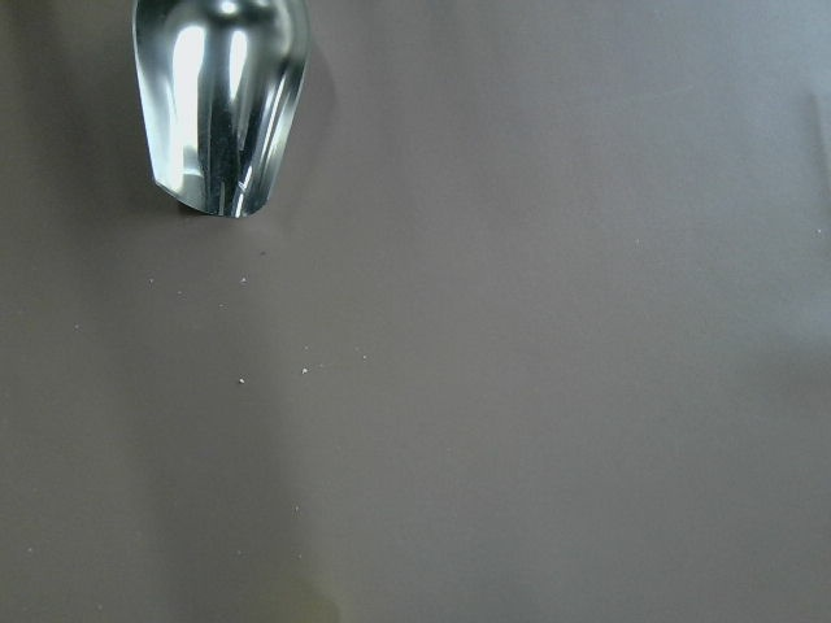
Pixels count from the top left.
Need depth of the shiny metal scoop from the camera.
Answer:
Roughly 34.1 cm
